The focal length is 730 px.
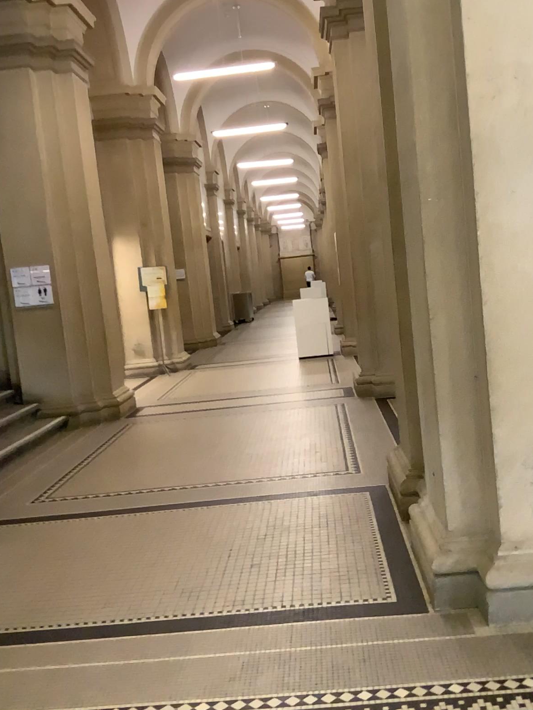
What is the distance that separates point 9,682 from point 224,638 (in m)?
0.83

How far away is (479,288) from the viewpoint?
9.43 feet

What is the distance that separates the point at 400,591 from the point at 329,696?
2.75 feet

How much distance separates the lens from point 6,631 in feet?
10.7

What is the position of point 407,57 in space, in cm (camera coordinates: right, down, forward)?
(58, -121, 293)

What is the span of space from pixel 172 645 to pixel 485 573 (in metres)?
1.29

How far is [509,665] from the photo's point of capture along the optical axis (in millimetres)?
2560

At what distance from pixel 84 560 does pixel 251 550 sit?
94cm

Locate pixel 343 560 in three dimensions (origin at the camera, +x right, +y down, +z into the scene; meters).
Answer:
(0.38, 1.03, 3.64)

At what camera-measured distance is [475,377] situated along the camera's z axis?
2.95 metres

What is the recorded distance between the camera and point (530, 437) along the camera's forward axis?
284 cm

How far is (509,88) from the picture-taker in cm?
270

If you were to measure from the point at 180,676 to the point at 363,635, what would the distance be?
73cm

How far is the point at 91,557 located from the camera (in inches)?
162

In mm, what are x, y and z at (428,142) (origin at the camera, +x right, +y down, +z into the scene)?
(662, -870, 2939)

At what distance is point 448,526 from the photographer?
121 inches

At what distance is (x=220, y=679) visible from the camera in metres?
2.68
